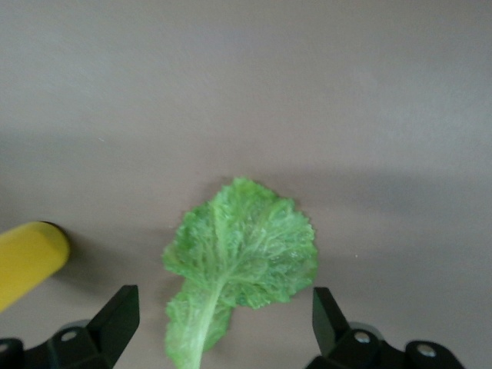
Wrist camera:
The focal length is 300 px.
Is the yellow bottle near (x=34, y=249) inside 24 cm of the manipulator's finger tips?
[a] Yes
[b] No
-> [a]
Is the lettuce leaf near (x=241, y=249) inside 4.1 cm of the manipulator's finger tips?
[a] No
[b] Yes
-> [a]
